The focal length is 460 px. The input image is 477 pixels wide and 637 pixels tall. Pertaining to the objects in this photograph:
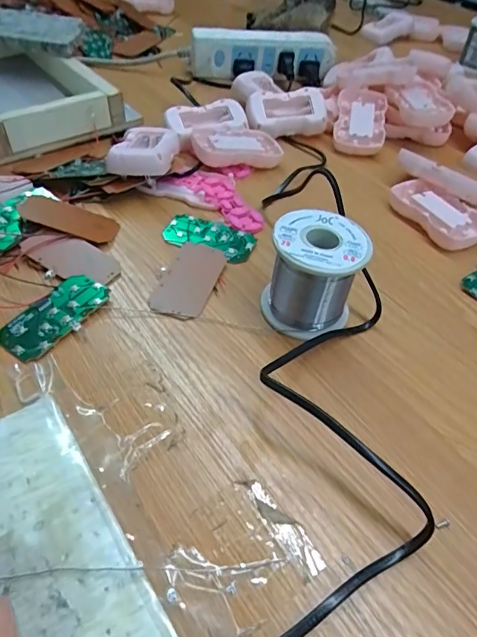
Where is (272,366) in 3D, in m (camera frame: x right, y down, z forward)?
(0.020, 0.028, 0.271)

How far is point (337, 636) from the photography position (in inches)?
7.87

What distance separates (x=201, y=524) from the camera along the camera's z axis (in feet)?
0.74

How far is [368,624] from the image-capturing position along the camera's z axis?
20.4cm

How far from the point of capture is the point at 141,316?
1.041ft

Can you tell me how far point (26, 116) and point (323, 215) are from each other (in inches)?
11.96

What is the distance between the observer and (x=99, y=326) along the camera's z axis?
311 millimetres

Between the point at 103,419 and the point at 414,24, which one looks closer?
the point at 103,419

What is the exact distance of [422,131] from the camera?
0.53 meters

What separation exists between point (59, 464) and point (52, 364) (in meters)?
0.07

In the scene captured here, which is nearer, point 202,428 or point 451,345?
point 202,428

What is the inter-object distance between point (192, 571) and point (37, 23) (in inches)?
24.77

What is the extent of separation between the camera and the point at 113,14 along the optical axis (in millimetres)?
719

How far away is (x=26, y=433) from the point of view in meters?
0.24

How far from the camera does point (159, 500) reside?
232mm

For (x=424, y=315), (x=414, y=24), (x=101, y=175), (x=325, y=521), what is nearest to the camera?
(x=325, y=521)

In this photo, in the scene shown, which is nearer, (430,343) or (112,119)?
(430,343)

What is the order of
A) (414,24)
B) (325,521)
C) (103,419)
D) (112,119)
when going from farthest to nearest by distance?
(414,24) > (112,119) > (103,419) > (325,521)

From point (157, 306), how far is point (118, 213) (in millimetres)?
125

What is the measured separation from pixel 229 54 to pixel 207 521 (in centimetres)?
59.4

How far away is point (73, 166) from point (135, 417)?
26.6 centimetres

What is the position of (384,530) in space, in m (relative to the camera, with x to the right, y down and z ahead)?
(0.073, 0.106, 0.230)

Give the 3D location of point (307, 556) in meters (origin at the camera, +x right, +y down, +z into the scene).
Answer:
(0.033, 0.114, 0.221)
